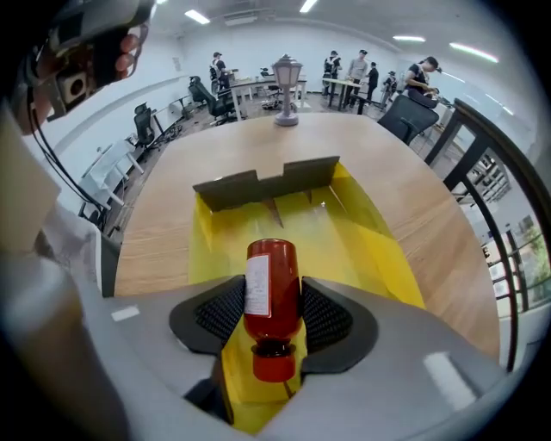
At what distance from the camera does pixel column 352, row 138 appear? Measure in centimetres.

30.4 cm.

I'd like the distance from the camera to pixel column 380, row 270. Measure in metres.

0.130 m.

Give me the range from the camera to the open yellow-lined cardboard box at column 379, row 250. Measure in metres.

0.132 m.

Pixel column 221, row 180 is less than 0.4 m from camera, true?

Yes.

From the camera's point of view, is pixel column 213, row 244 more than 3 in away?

Yes.

